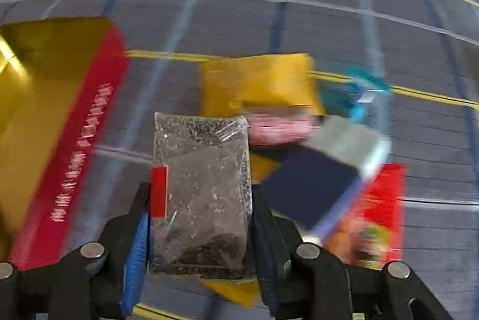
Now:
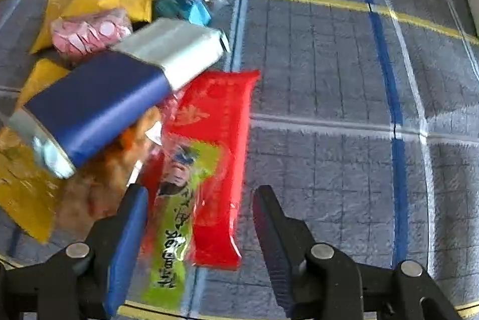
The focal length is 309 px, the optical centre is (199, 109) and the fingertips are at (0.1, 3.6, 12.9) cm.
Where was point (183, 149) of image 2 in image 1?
[367, 227]
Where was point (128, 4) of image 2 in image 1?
[298, 95]
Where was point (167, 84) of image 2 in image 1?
[361, 182]
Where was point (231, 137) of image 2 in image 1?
[393, 217]
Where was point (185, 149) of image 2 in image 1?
[368, 228]
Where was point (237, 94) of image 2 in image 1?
[392, 184]
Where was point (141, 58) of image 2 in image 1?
[337, 158]
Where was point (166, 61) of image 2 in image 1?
[358, 162]
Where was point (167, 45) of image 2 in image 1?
[355, 148]
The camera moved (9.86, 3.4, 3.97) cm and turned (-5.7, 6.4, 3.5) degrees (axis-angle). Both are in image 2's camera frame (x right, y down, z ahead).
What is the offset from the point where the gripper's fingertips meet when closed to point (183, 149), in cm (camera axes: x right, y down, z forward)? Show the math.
Same point in image 1: (367, 227)
Lens distortion: too large to triangulate
Estimated depth ≈ 14.4 cm
Right of the camera = (x − centre x) × depth / focal length = (183 − 199) × 14.4 / 309 = -0.7 cm
Down from the camera = (y − centre y) × depth / focal length = (149 − 109) × 14.4 / 309 = 1.9 cm
Offset = (right, down, depth) − fingertips = (-0.7, 1.9, 14.4) − (0.1, 3.6, 12.9) = (-0.8, -1.7, 1.5) cm
Would the fingertips close on that exact spot? no
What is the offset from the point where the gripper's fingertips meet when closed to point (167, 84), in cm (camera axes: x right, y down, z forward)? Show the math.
Same point in image 1: (361, 182)
Lens distortion: too large to triangulate
Estimated depth ≈ 14.4 cm
Right of the camera = (x − centre x) × depth / focal length = (167 − 199) × 14.4 / 309 = -1.5 cm
Down from the camera = (y − centre y) × depth / focal length = (84 − 109) × 14.4 / 309 = -1.2 cm
Offset = (right, down, depth) − fingertips = (-1.5, -1.2, 14.4) − (0.1, 3.6, 12.9) = (-1.6, -4.8, 1.5) cm
Would the fingertips close on that exact spot? no
